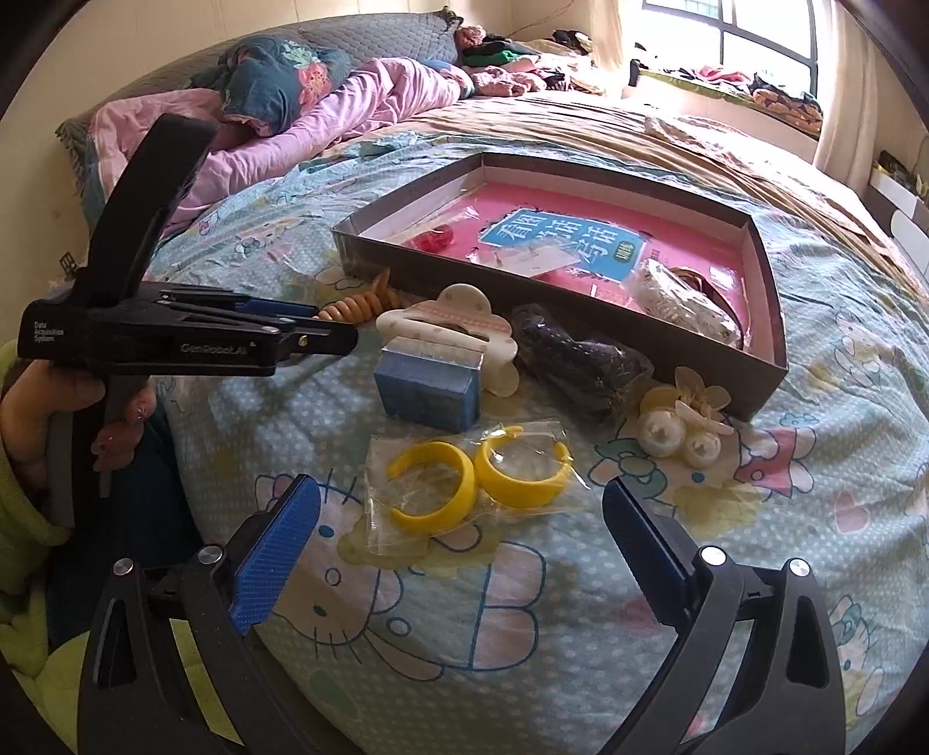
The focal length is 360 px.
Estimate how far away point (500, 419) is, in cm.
16.2
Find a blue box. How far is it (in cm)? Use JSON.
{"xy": [427, 384], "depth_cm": 14.2}
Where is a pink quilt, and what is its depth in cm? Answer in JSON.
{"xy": [388, 90], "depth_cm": 77.8}
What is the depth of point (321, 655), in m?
0.107
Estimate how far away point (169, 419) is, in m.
0.210
